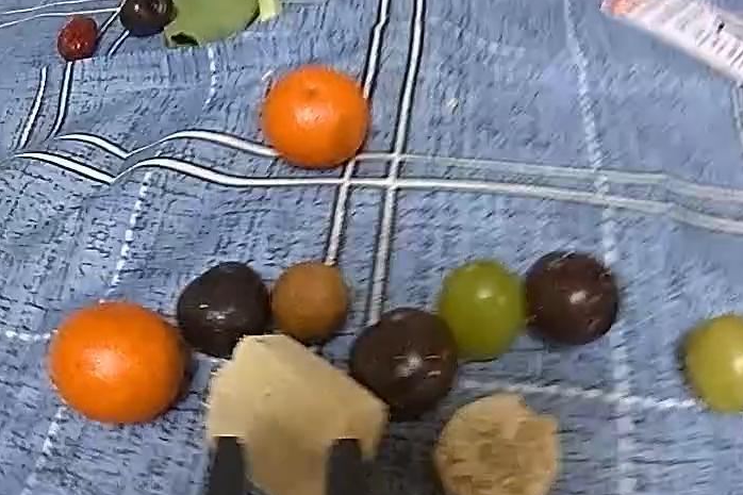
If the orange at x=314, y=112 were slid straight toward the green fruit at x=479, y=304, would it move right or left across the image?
Right.
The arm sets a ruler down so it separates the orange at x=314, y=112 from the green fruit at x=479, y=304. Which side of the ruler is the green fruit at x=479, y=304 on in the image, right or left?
Right.
